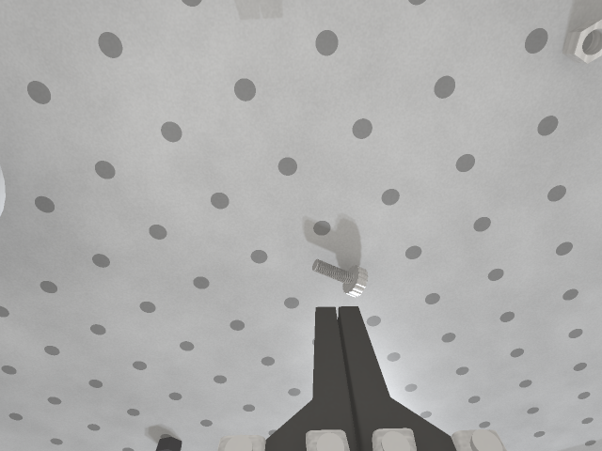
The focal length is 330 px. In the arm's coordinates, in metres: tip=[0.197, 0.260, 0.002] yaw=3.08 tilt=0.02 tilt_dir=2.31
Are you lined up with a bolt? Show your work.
Bolt: at (350, 278)
Where the gripper would land: (321, 249)
Error right in the picture: about 0.011 m
Error up in the picture: about -0.009 m
Picture right, in the arm's axes = (cos(yaw), sin(yaw)) = (cos(3.08), sin(3.08)) = (-0.998, 0.062)
Picture up, in the arm's axes = (-sin(yaw), cos(yaw)) = (-0.062, -0.998)
Move = error right * picture right + error up * picture up = 0.011 * (-0.998, 0.062) + (-0.009) * (-0.062, -0.998) = (-0.010, 0.010) m
Target = tip + move = (0.197, 0.260) + (-0.010, 0.010) = (0.187, 0.270) m
Distance to move = sqrt((-0.010)^2 + 0.010^2) = 0.014 m
Lined up (within 0.02 m)? 0.014 < 0.02, so yes
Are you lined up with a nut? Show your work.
Nut: at (169, 444)
Where the gripper would land: (321, 249)
Error right in the picture: about -0.083 m
Error up in the picture: about -0.126 m
Picture right, in the arm's axes = (cos(yaw), sin(yaw)) = (cos(3.08), sin(3.08)) = (-0.998, 0.062)
Picture up, in the arm's axes = (-sin(yaw), cos(yaw)) = (-0.062, -0.998)
Move = error right * picture right + error up * picture up = -0.083 * (-0.998, 0.062) + (-0.126) * (-0.062, -0.998) = (0.091, 0.121) m
Target = tip + move = (0.197, 0.260) + (0.091, 0.121) = (0.288, 0.381) m
Distance to move = sqrt(0.091^2 + 0.121^2) = 0.151 m
Lined up (within 0.02 m)? 0.151 >= 0.02, so no
